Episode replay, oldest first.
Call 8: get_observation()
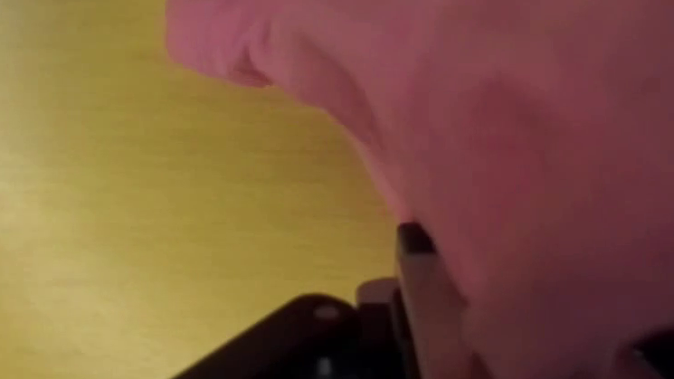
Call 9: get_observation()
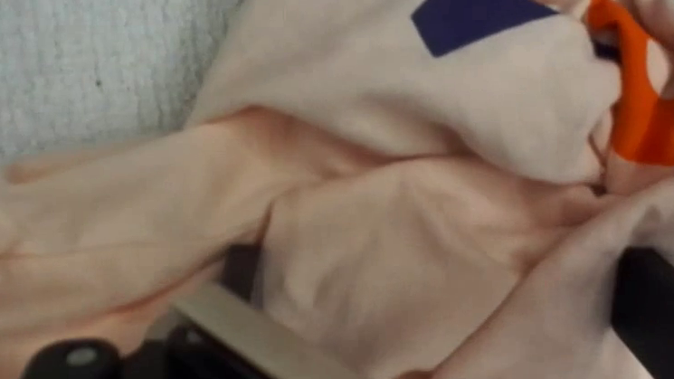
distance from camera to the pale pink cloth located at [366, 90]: 14.8 centimeters
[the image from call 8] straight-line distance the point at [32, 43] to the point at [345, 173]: 15.6 centimeters
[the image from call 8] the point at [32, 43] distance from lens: 30.1 centimeters
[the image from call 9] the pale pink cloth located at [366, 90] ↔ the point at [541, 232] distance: 5.3 centimeters
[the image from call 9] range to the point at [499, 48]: 15.2 centimeters
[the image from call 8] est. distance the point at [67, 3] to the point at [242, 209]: 12.2 centimeters
